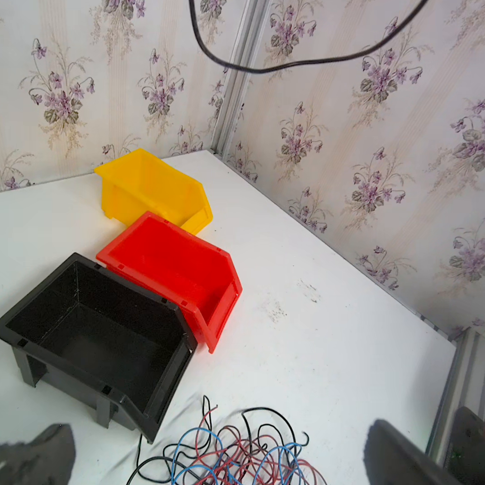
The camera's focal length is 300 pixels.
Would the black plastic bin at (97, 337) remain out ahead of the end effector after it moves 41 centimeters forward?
no
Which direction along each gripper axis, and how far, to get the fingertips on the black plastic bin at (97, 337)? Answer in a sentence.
The fingertips will meet the black plastic bin at (97, 337) after a gripper-frame move of 15.4 centimeters left, 16.3 centimeters down and 24.0 centimeters forward.
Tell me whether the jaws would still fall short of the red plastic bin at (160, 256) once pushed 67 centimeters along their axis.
no
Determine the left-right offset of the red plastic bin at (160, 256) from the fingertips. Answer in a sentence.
To line the gripper up with the red plastic bin at (160, 256), it needs to move 9.4 centimeters left.
